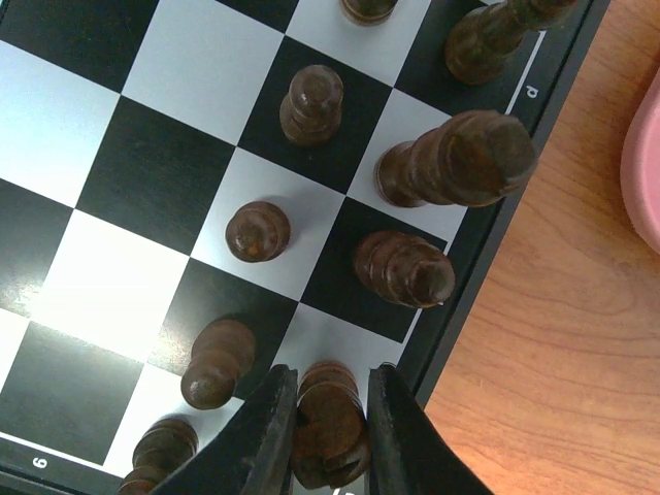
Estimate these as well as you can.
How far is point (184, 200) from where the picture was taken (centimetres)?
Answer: Point (184, 200) sits about 10.6 centimetres away.
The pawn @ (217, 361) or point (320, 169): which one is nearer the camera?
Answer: Should be the pawn @ (217, 361).
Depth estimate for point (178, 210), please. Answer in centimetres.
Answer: Roughly 10.6 centimetres from the viewpoint.
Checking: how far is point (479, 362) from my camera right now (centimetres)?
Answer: It's roughly 13.5 centimetres from the lens.
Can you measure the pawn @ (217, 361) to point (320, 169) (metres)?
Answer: They're about 0.055 metres apart.
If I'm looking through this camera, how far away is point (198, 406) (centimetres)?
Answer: The camera is 8.5 centimetres from point (198, 406).
